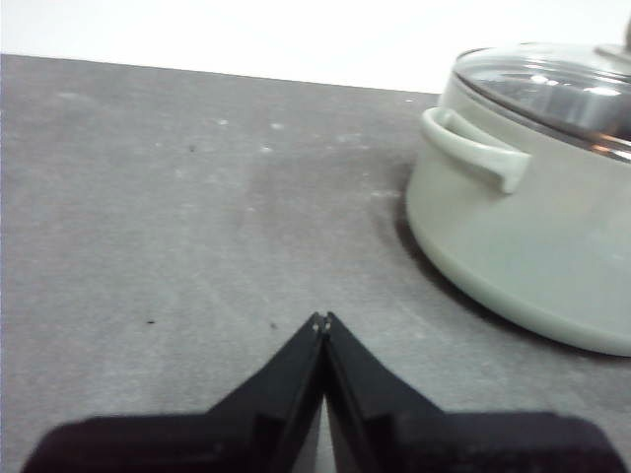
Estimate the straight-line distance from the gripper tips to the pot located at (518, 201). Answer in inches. 6.7 in
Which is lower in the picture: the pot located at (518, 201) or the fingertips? the fingertips
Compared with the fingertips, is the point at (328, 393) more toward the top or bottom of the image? bottom
